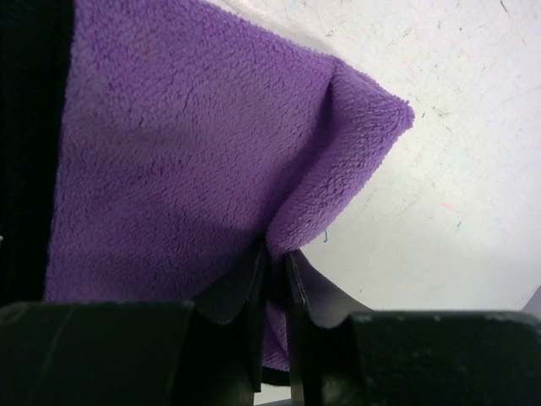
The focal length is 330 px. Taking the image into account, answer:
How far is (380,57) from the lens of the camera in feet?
0.47

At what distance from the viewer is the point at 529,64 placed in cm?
19.9

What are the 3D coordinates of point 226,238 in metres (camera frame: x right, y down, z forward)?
(-0.020, 0.012, 0.129)

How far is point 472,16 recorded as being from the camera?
15.8cm

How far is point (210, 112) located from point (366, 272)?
153 millimetres

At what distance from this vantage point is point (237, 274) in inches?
3.99

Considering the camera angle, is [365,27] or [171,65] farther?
[365,27]

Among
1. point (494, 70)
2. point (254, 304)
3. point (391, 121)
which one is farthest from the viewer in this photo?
point (494, 70)

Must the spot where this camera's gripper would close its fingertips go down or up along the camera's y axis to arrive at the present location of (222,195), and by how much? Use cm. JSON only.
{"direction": "up", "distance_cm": 2.2}

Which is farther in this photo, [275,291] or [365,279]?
[365,279]

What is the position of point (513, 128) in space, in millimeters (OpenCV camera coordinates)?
(160, -54, 223)

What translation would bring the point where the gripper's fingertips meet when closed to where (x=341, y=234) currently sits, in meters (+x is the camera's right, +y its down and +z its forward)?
(0.036, -0.003, 0.034)

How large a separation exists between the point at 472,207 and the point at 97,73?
9.93 inches

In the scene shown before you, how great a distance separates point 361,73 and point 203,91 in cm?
6.3

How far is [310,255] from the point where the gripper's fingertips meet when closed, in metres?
0.04

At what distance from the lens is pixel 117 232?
10.7cm

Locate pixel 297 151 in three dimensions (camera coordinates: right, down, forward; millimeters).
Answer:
(8, -21, 125)

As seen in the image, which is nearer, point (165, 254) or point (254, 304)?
point (254, 304)

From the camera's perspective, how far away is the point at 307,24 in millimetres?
119

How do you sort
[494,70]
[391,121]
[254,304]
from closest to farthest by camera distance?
[254,304] → [391,121] → [494,70]

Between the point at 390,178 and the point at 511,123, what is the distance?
110 millimetres

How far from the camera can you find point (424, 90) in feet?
0.54

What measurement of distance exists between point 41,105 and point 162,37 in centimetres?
3.6

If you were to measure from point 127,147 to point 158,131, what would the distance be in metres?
0.01

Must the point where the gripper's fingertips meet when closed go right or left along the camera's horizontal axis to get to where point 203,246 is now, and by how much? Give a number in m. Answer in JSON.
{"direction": "left", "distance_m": 0.027}

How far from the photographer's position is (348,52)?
133 millimetres

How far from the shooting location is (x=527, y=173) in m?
0.27
